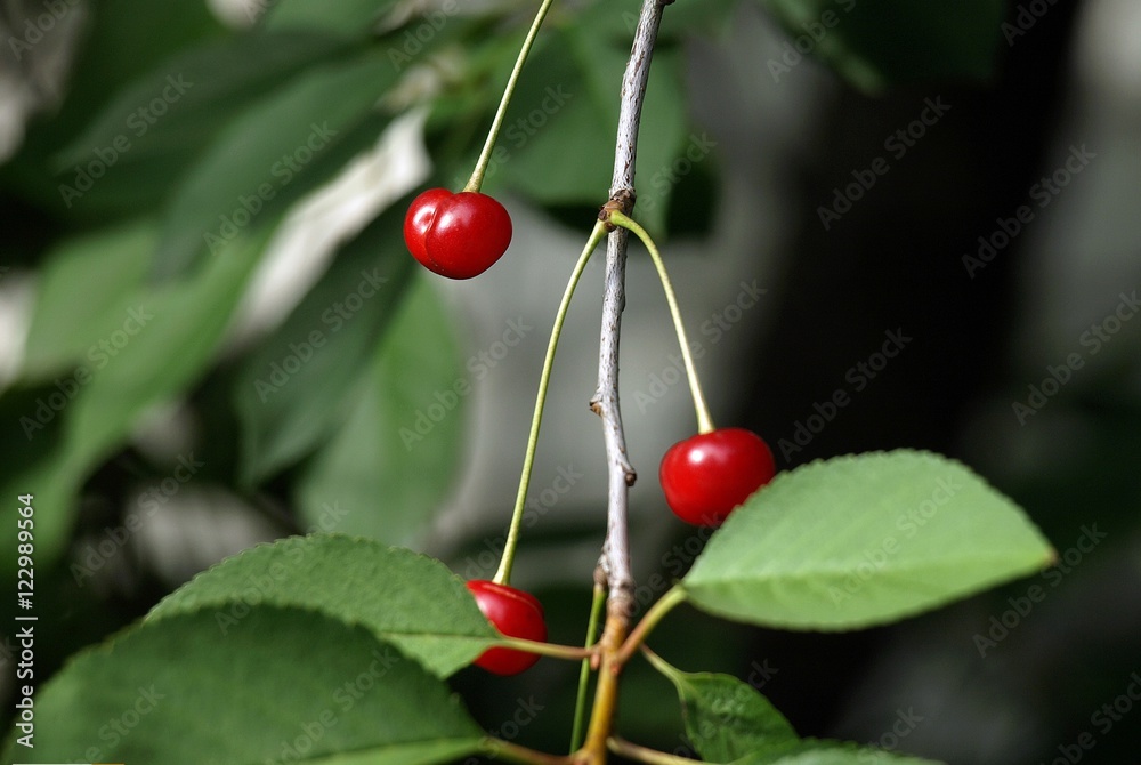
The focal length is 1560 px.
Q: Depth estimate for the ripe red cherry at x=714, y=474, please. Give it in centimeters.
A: around 22 cm
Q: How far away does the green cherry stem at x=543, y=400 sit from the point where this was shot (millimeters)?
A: around 228 mm
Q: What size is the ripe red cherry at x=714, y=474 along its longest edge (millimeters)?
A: around 17 mm
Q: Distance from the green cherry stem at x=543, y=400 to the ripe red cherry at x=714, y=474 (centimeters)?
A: around 3 cm
